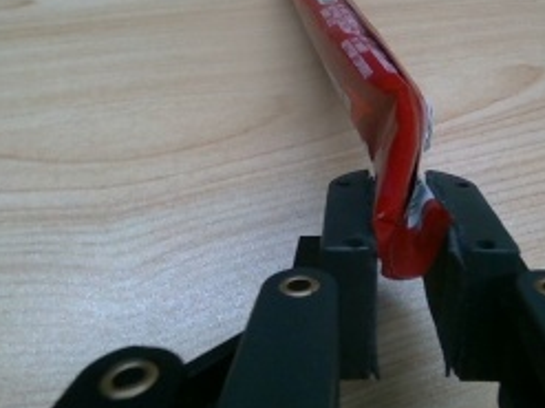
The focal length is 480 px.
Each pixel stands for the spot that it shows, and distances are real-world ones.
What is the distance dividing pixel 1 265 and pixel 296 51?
0.337 ft

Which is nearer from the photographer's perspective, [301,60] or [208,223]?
[208,223]

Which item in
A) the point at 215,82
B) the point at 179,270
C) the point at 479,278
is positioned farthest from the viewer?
the point at 215,82

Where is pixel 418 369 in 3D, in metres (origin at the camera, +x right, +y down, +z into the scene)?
(0.033, 0.038, 0.107)

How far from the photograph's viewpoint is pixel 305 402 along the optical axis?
0.05 metres

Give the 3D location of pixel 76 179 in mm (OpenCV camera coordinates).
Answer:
(-50, -7, 134)

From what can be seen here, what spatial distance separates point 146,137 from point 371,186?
0.239 feet

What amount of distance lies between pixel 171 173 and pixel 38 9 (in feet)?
0.27

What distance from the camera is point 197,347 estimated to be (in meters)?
0.11

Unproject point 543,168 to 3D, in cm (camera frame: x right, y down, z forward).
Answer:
(8.3, -1.1, 13.5)

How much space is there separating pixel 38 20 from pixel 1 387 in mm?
114

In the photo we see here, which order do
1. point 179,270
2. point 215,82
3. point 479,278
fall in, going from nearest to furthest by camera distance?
point 479,278, point 179,270, point 215,82

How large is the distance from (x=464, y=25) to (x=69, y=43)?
136 mm

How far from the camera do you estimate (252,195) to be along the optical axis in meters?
0.13

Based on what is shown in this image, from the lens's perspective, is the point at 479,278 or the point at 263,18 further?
the point at 263,18

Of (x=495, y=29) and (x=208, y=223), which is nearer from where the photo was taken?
(x=208, y=223)

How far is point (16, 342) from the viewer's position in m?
0.11

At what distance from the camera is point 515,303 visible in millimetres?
66

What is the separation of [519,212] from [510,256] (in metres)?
0.07

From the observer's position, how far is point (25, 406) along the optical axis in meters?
0.11

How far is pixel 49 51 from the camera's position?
159 mm

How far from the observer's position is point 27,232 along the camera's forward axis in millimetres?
127

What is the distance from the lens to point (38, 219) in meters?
0.13
